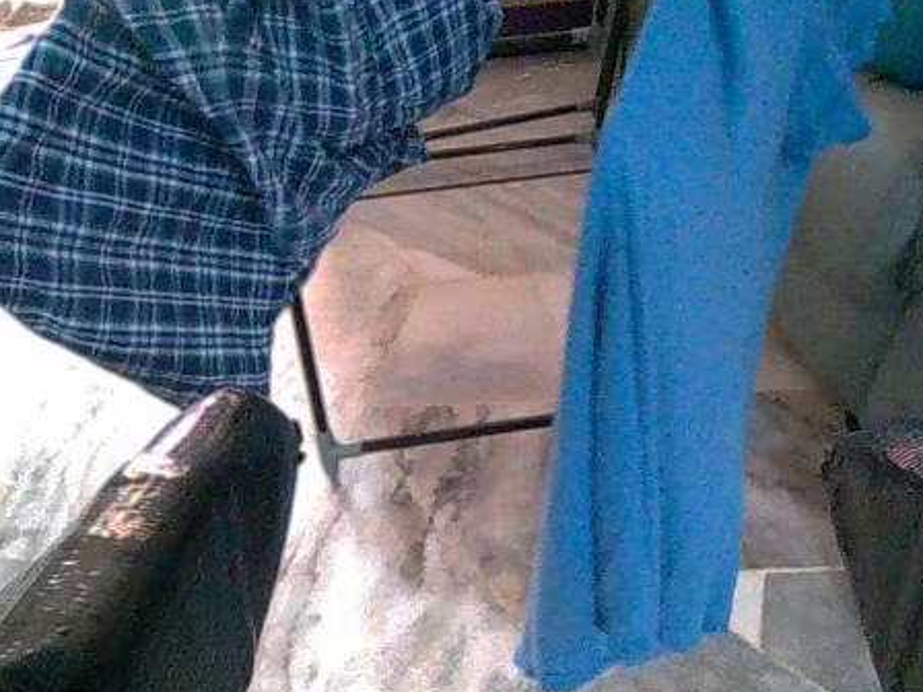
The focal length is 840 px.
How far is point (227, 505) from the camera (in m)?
0.076
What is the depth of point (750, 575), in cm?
95.5
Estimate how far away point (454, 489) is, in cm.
105.8
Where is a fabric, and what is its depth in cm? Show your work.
Pixel: (184, 139)
Endpoints: (65, 10), (348, 201)
Span in pixels = sqrt((348 - 65)^2 + (201 - 10)^2) = 341 px
Real span ≈ 15.8 cm
Depth = focal length * real span / span in pixels = 840 * 15.8 / 341 = 38.9 cm
